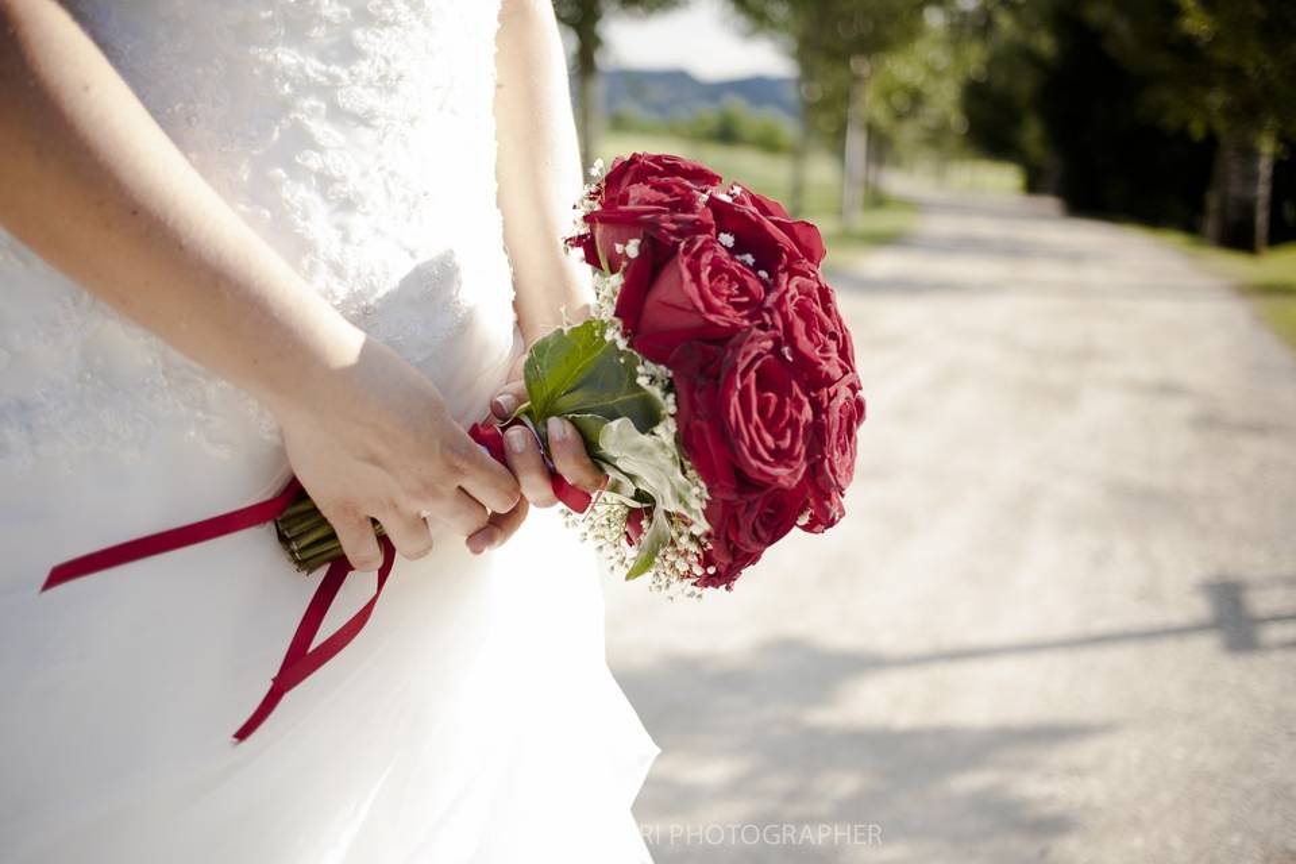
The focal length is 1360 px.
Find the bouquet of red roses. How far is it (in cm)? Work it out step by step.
Location: (701, 373)
Edges: (677, 158), (721, 583)
Span in pixels = √((721 - 677)² + (583 - 158)²) = 427 px
Physical span ≈ 22.0 cm
Depth = focal length · physical span / span in pixels = 1360 · 22.0 / 427 = 70.1 cm
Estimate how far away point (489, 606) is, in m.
0.736
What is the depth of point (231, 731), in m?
0.685
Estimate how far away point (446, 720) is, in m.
0.727
